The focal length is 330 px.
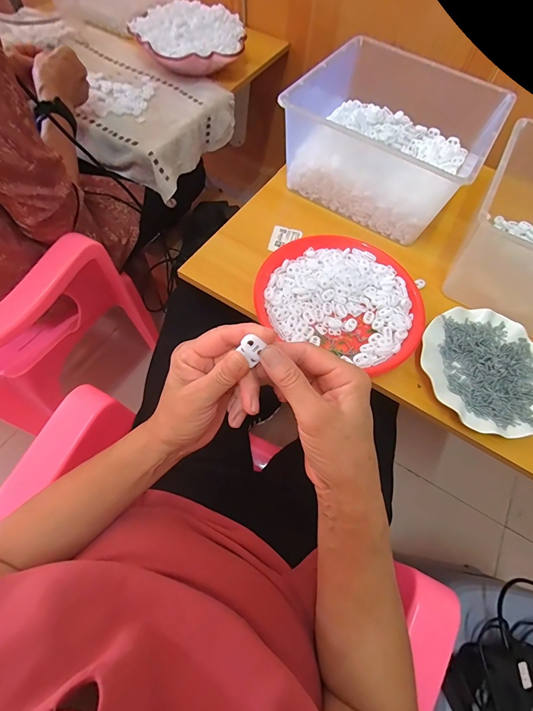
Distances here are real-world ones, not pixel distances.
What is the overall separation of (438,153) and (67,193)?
0.619 m

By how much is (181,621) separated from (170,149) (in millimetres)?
723

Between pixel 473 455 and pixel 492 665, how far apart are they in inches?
26.32

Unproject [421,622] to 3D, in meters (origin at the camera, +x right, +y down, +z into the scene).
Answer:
(0.156, 0.268, 0.330)

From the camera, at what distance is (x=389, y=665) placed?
9.74 inches

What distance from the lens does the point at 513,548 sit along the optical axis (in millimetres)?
818

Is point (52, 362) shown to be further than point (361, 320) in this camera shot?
Yes

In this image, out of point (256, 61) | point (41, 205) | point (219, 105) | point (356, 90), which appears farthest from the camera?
point (256, 61)

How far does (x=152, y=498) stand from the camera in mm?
356

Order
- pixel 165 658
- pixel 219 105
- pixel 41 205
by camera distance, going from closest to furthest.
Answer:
pixel 165 658 → pixel 41 205 → pixel 219 105

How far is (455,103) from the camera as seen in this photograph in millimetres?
567

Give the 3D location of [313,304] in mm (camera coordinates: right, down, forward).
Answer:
(68, -75, 484)

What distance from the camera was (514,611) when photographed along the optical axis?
1.648 feet

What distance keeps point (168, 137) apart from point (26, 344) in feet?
1.587

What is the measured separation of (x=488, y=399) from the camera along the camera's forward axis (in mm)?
427

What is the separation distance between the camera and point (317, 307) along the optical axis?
48.2cm

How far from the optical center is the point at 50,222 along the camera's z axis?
473 mm

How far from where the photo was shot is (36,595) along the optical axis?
0.217 metres

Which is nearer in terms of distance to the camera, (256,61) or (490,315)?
(490,315)

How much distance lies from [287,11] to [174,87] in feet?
1.132

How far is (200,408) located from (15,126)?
15.78 inches

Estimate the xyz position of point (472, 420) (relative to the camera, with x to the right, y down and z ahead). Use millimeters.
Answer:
(254, 80, 407)
